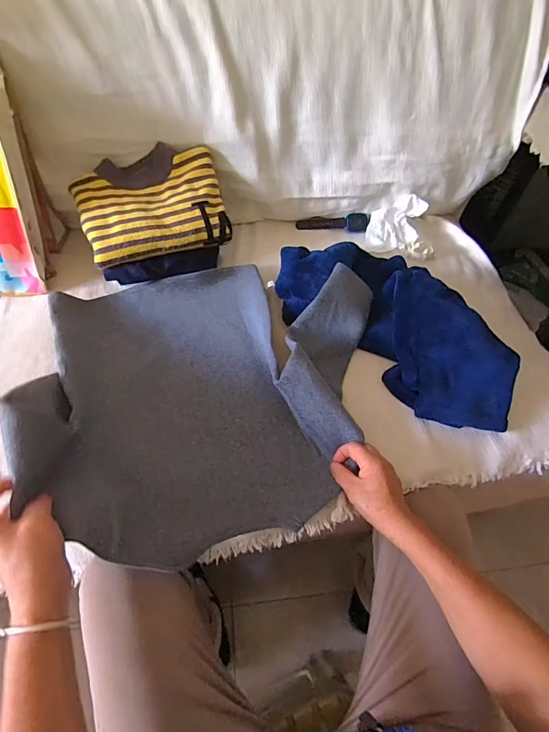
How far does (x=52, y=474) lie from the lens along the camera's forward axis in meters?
0.40

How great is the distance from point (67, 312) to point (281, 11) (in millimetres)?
576

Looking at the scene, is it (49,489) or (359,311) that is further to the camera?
(359,311)

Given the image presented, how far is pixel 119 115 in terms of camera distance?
666mm

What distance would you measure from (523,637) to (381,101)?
80.0 centimetres

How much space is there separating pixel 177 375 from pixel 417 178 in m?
0.64

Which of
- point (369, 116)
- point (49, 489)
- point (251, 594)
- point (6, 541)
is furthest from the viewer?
point (251, 594)

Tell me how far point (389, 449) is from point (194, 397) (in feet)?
0.99

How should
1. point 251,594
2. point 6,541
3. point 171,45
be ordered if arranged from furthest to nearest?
point 251,594 → point 171,45 → point 6,541

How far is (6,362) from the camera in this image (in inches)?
24.21

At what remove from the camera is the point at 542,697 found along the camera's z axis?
0.32 metres

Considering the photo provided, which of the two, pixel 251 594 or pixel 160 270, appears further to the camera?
pixel 251 594

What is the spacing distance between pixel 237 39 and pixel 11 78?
35.5 centimetres

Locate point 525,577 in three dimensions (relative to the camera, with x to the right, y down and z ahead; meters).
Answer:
(0.574, 0.484, 0.882)

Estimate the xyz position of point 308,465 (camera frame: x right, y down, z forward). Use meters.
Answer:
(0.047, 0.139, 0.539)

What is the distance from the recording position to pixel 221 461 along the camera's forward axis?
0.53 metres

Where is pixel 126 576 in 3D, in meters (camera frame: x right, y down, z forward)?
(-0.160, 0.229, 0.419)

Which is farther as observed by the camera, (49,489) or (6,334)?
(6,334)

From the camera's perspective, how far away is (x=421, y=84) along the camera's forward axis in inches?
26.61

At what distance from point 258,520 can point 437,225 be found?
2.582 ft

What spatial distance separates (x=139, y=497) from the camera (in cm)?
45.8

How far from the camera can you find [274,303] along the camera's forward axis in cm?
69.8

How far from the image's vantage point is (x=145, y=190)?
688mm
